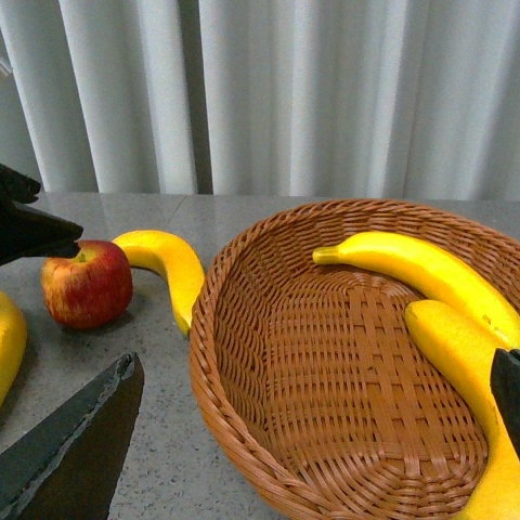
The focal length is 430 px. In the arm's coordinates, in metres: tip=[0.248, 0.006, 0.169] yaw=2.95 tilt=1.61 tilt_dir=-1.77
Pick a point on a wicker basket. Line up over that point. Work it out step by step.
Wicker basket: pixel (317, 394)
Going straight down, the gripper lands: below the image
Offset right in the image: about 0.020 m
Offset up in the image: about 0.132 m
Image right, in the arm's axes = (cos(yaw), sin(yaw)) = (cos(2.95), sin(2.95)) = (-0.982, 0.190)
Image up, in the arm's axes = (-sin(yaw), cos(yaw)) = (-0.190, -0.982)
Move = offset right * image right + offset up * image up = 0.020 * (-0.982, 0.190) + 0.132 * (-0.190, -0.982) = (-0.045, -0.126) m
Target = tip + move = (0.248, 0.006) + (-0.045, -0.126) = (0.203, -0.120) m
Distance to move = sqrt((-0.045)^2 + (-0.126)^2) = 0.134 m
Already lined up (within 0.02 m)? 0.134 >= 0.02, so no
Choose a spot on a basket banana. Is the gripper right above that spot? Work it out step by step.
Basket banana: pixel (154, 249)
Going straight down, the gripper lands: below the image
Offset right in the image: about -0.122 m
Offset up in the image: about 0.296 m
Image right, in the arm's axes = (cos(yaw), sin(yaw)) = (cos(2.95), sin(2.95)) = (-0.982, 0.190)
Image up, in the arm's axes = (-sin(yaw), cos(yaw)) = (-0.190, -0.982)
Move = offset right * image right + offset up * image up = -0.122 * (-0.982, 0.190) + 0.296 * (-0.190, -0.982) = (0.064, -0.314) m
Target = tip + move = (0.248, 0.006) + (0.064, -0.314) = (0.312, -0.308) m
Distance to move = sqrt(0.064^2 + (-0.314)^2) = 0.320 m
Lined up (within 0.02 m)? 0.320 >= 0.02, so no
